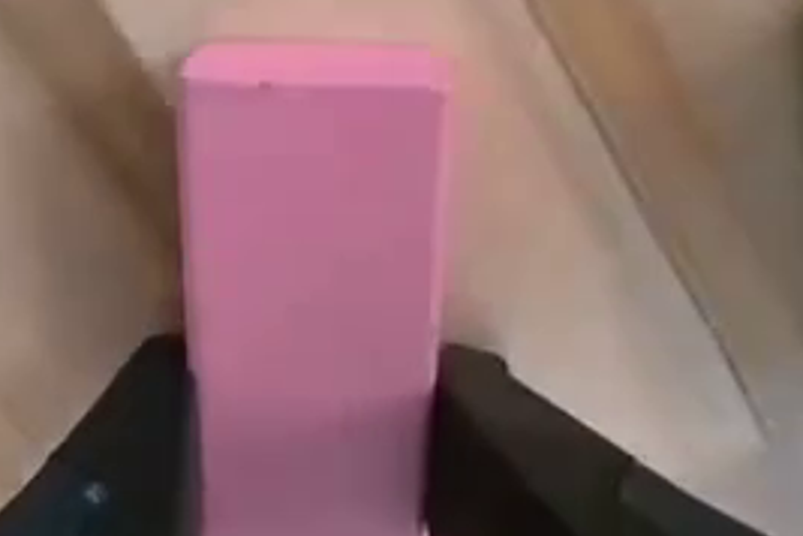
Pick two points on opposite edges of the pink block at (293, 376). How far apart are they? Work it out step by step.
Actual span ≈ 2.1 cm
Opposite edges: (196, 376), (434, 376)
Apparent span = 434 − 196 = 238 px
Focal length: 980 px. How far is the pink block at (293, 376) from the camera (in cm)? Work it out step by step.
Distance from the camera = focal length × actual span / apparent span = 980 × 2.1 / 238 = 8.6 cm
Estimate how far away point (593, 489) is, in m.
0.072
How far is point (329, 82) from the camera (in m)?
0.077
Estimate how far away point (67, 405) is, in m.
0.100
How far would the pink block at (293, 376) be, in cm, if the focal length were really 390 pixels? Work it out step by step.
Distance from the camera = focal length × actual span / apparent span = 390 × 2.1 / 238 = 3.4 cm
